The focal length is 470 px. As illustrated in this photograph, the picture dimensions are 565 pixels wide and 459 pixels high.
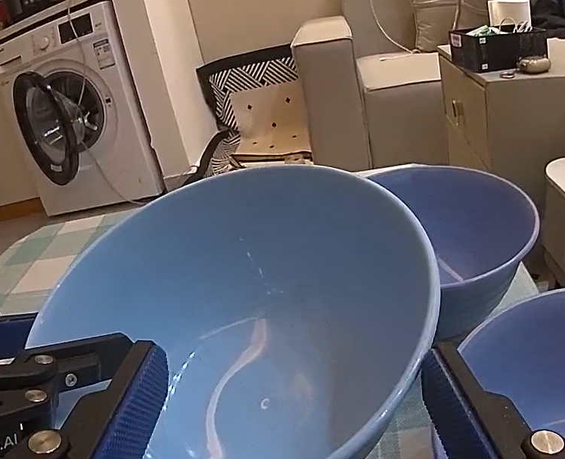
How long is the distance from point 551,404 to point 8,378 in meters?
0.26

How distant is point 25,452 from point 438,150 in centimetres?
149.8

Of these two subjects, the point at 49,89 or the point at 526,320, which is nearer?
the point at 526,320

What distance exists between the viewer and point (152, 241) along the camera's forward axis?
0.23 m

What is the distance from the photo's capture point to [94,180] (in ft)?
6.03

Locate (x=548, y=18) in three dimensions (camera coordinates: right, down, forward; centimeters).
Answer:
(89.1, -71.5, 125.7)

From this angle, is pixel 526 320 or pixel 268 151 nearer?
pixel 526 320

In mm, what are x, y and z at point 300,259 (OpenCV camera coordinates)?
(9, 14, 222)

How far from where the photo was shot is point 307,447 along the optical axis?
0.584 feet

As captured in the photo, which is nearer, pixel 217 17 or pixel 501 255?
pixel 501 255

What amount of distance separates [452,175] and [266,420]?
0.26 meters

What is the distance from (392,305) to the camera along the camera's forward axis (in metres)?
0.17

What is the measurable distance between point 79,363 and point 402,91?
1.35m

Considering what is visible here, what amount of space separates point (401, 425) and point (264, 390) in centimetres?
11.4

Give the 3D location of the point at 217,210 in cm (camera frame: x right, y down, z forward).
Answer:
(-3.3, -0.9, 23.2)

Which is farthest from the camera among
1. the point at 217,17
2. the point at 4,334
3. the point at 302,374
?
the point at 217,17

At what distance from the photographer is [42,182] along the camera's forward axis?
73.52 inches

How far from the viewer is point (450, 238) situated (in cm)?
37.1

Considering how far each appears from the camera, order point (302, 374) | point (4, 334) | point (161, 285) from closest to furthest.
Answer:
point (4, 334), point (302, 374), point (161, 285)

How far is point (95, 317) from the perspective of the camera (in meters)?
0.20

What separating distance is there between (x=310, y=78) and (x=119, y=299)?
4.115ft

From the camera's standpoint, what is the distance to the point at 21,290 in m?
0.52

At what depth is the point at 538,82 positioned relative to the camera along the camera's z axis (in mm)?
717
